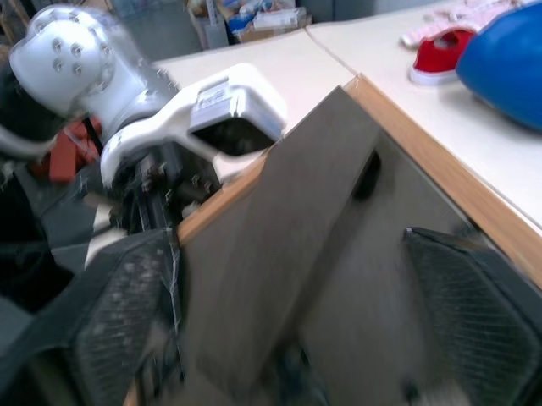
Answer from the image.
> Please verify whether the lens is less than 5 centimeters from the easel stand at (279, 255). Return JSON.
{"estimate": false}
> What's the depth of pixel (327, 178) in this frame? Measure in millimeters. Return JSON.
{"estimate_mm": 114}
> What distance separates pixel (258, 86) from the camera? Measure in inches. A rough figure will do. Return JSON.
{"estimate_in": 7}
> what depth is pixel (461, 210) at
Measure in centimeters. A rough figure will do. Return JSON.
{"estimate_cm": 10}
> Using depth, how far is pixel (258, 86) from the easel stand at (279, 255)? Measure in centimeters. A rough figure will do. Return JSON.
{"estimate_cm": 9}
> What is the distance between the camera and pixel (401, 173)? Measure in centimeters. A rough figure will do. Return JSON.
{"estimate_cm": 11}
